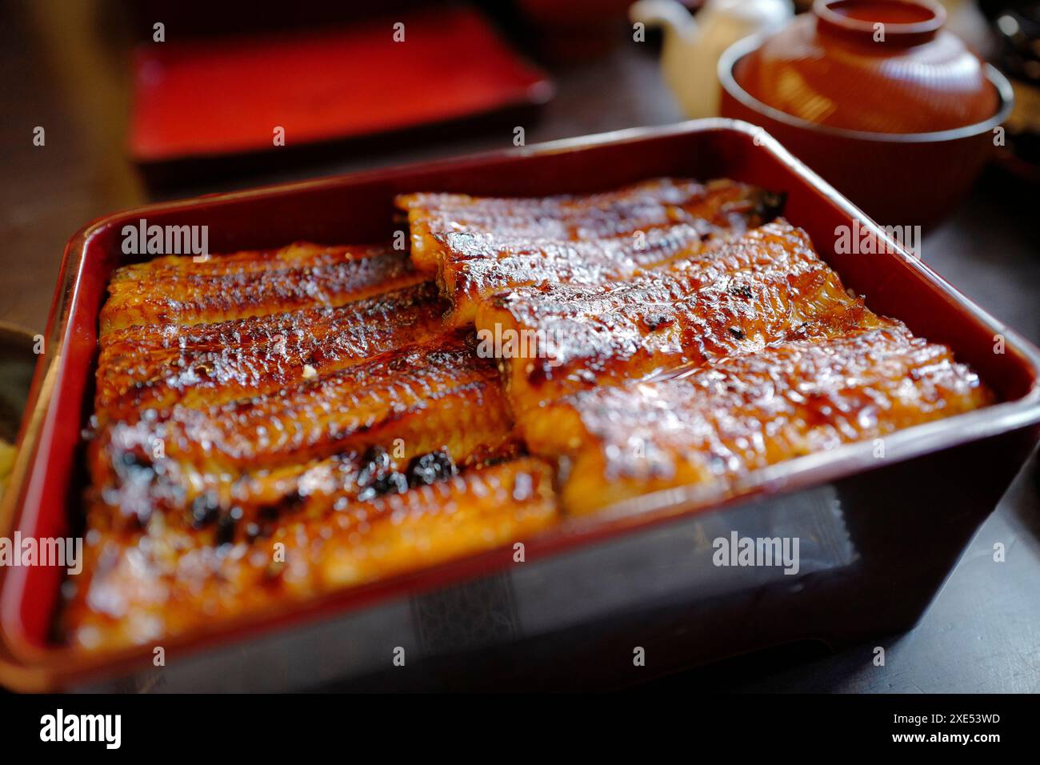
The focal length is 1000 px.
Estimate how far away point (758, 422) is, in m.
0.209
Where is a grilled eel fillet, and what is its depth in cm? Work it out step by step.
Pixel: (727, 358)
Endpoints: (506, 379), (964, 366)
Apparent size = √((964 - 506)² + (379 - 366)²) = 458 px
Physical size ≈ 10.0 cm
Distance from the camera = focal length × physical size / apparent size = 1000 × 10.0 / 458 = 21.8 cm
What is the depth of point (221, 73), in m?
0.420
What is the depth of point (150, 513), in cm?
20.0
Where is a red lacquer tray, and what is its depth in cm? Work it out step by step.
Pixel: (323, 85)
Endpoints: (134, 110), (542, 72)
Apparent size = √((542 - 134)² + (110 - 72)²) = 410 px
Physical size ≈ 16.7 cm
Distance from the camera = focal length × physical size / apparent size = 1000 × 16.7 / 410 = 40.7 cm
